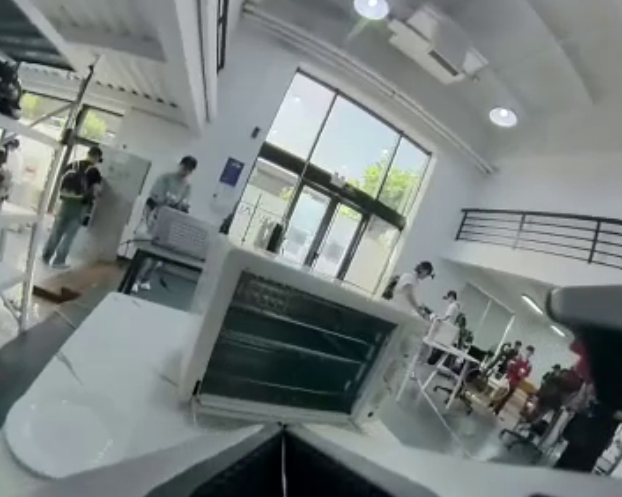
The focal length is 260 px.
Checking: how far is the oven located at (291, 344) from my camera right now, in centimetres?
41.2
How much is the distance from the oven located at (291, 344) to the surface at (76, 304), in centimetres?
262.8
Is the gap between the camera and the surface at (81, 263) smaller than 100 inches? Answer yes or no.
no
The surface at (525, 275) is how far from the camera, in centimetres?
436.5
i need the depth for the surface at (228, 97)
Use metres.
4.550
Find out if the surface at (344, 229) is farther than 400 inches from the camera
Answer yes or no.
no
